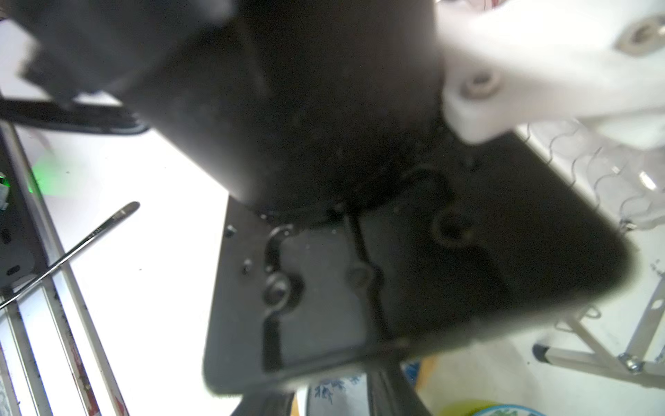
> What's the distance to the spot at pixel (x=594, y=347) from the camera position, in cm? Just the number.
18.6
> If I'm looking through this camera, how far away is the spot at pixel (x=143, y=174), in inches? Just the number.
10.7
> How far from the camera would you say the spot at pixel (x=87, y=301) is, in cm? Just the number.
22.5
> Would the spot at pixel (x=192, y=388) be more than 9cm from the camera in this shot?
Yes.
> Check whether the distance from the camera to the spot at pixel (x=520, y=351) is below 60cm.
Yes.
